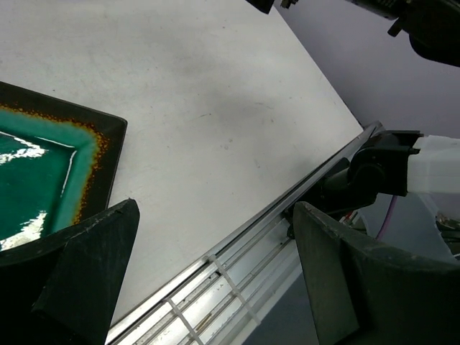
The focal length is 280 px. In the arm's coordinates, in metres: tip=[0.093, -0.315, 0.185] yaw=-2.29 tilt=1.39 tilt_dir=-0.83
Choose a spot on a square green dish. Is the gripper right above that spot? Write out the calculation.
Square green dish: at (61, 145)
Where the gripper would land: (133, 260)
Gap right in the image ~ -0.091 m
Gap up in the image ~ 0.102 m
Image right, in the arm's axes = (cos(yaw), sin(yaw)) = (cos(-2.29), sin(-2.29)) = (-0.659, -0.752)
Image up, in the arm's axes = (-sin(yaw), cos(yaw)) = (0.752, -0.659)
Move = gap right * image right + gap up * image up = -0.091 * (-0.659, -0.752) + 0.102 * (0.752, -0.659) = (0.137, 0.001) m
Target = tip + move = (0.093, -0.315) + (0.137, 0.001) = (0.230, -0.314) m
Length of the move = sqrt(0.137**2 + 0.001**2) = 0.137 m
Lined up (within 0.02 m)? 0.137 >= 0.02, so no
